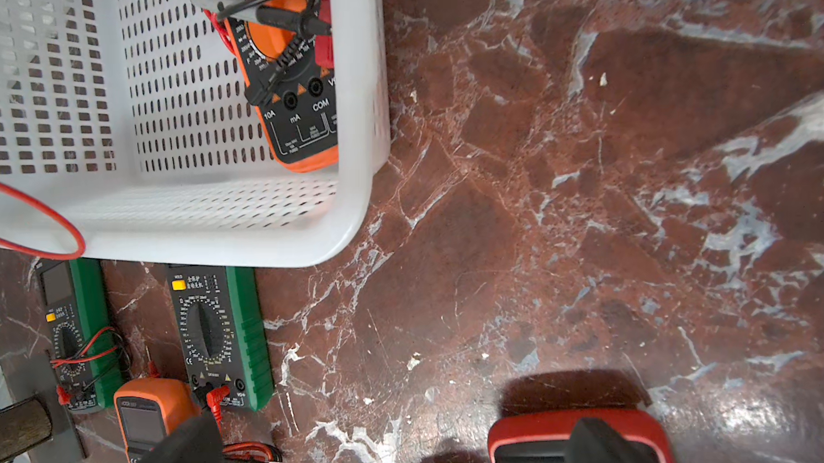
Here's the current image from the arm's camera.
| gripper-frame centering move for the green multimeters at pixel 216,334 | left by 0.143 metres, then down by 0.126 metres |
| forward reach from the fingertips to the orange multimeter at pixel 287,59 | 0.162 metres |
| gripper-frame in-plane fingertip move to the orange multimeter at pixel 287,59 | left by 0.060 metres, then up by 0.070 metres |
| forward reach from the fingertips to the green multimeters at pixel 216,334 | 0.169 metres |
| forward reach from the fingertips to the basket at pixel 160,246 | 0.101 metres |
